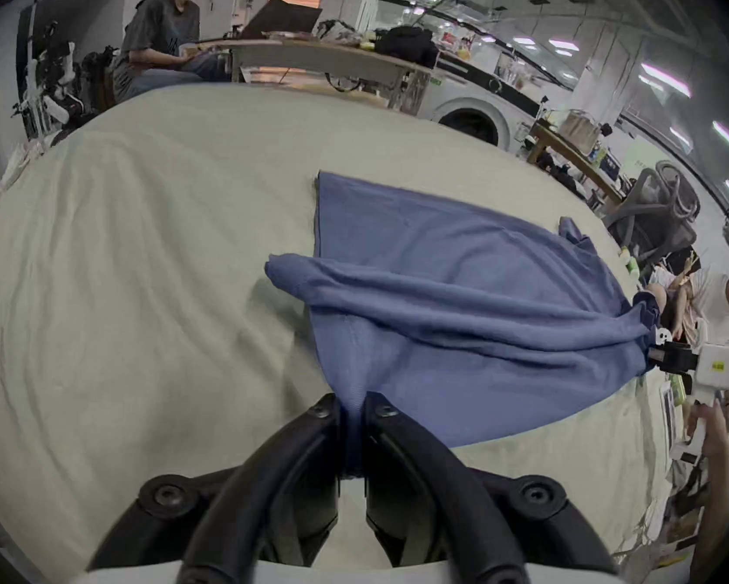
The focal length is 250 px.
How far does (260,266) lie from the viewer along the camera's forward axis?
0.185m

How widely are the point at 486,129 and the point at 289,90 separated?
95.7 centimetres

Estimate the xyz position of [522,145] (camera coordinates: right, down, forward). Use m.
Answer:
(0.849, -0.760, 0.990)

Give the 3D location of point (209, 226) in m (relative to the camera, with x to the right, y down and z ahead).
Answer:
(-0.140, -0.059, 0.191)

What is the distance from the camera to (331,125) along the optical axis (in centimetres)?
40.7

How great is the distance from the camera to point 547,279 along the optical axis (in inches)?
10.61

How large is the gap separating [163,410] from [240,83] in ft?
3.225

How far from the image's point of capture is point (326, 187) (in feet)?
0.848

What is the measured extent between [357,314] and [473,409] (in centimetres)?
10.6

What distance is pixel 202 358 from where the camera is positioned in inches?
5.30

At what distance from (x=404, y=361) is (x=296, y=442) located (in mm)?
103

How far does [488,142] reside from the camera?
1039mm

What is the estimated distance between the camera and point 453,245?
0.815 ft

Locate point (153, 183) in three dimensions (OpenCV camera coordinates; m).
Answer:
(-0.245, -0.127, 0.201)

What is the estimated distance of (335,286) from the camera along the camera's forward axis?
0.163m

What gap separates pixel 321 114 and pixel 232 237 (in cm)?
42.7

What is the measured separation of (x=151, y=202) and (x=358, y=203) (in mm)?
229

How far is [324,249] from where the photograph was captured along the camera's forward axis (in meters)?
0.209

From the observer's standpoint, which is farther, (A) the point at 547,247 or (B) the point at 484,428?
(A) the point at 547,247

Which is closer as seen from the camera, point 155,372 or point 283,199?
point 155,372

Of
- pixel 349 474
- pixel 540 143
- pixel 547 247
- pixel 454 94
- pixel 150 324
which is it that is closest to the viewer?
pixel 349 474

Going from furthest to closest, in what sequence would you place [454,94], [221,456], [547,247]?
[454,94] > [547,247] > [221,456]

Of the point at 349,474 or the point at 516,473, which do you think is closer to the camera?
the point at 349,474
